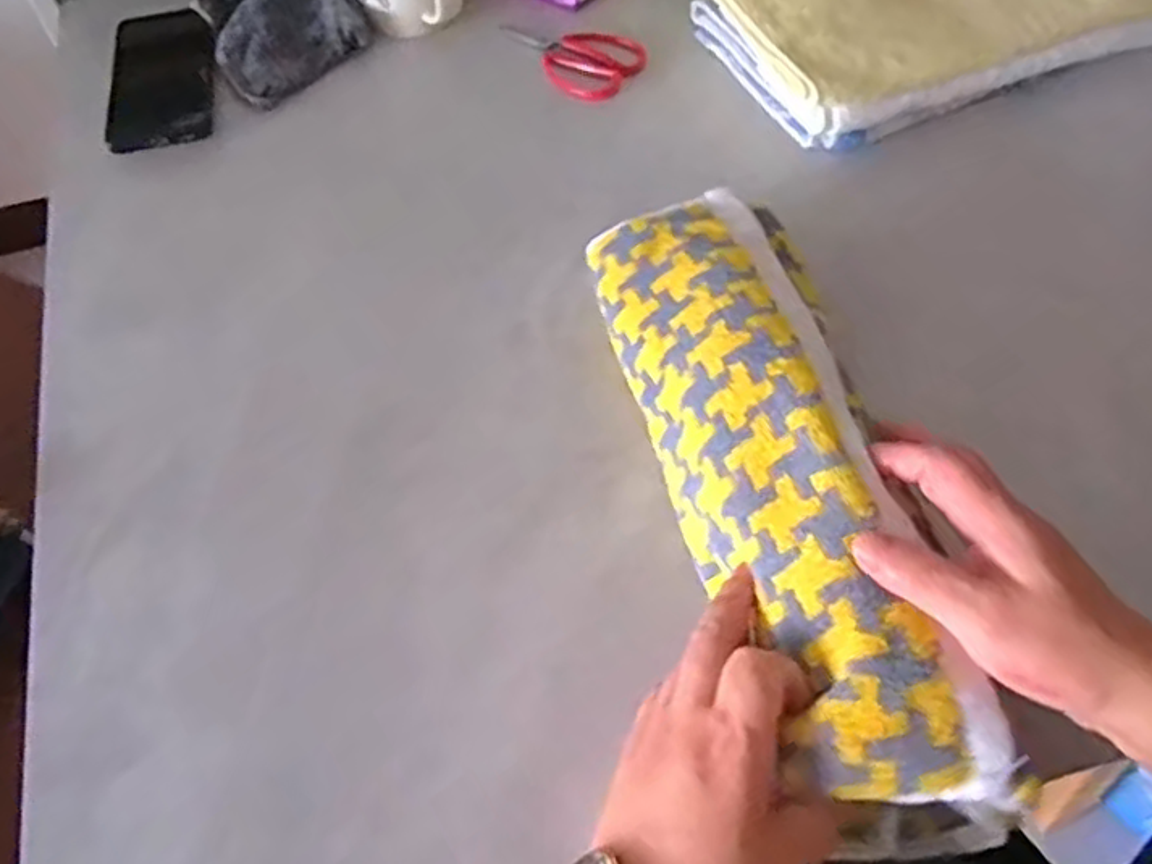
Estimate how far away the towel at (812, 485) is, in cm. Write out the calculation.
Edge pixels: (651, 211), (942, 856)
Physical size ≈ 34.1 cm
Size in the image = √((942 − 651)² + (856 − 211)²) = 708 px
Focal length ≈ 910 px
Depth = focal length × physical size ÷ size in the image = 910 × 34.1 ÷ 708 = 43.8 cm
